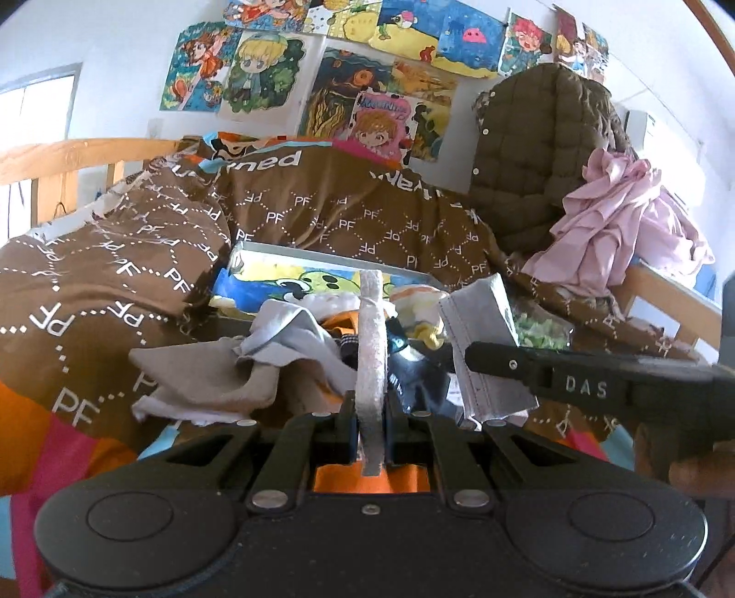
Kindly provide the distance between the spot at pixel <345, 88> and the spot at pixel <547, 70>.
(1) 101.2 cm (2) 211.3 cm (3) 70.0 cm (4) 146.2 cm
3
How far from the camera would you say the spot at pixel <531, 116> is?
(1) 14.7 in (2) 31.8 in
2
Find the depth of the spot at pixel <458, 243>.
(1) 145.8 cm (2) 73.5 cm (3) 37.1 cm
2
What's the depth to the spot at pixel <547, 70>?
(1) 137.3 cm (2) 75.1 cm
2
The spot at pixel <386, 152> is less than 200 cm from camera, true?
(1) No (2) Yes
2
